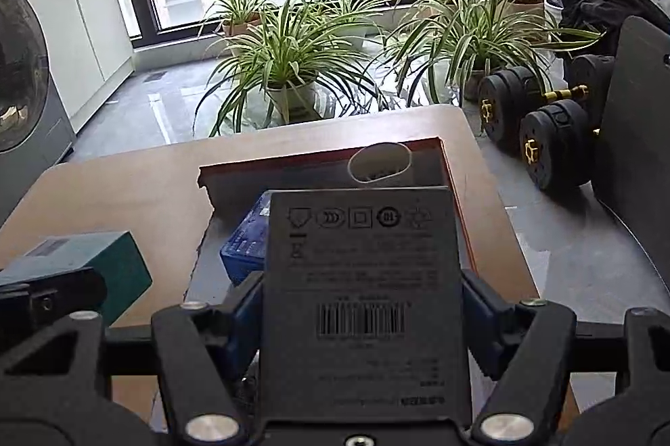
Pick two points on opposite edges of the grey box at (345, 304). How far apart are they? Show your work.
True size ≈ 5.0 cm
Opposite edges: (263, 303), (462, 306)
Apparent size = √((462 - 263)² + (306 - 303)²) = 199 px
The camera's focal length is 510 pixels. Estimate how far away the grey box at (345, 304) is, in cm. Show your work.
Distance = focal length × true size / apparent size = 510 × 5.0 / 199 = 12.8 cm
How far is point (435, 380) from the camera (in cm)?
10.8
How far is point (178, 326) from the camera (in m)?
0.09
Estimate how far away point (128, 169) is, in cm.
58.3
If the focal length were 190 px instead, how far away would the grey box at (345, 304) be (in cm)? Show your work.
Distance = focal length × true size / apparent size = 190 × 5.0 / 199 = 4.8 cm
